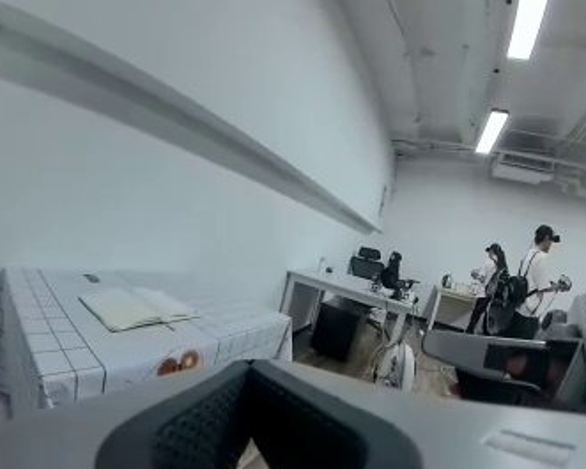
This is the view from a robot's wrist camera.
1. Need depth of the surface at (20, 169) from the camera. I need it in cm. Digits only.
53.3
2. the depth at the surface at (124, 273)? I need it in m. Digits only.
0.913
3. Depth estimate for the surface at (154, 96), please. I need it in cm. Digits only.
86.8
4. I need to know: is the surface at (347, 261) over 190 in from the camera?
No.
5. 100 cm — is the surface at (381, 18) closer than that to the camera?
No.
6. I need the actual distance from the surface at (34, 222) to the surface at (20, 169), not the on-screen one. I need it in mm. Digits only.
173
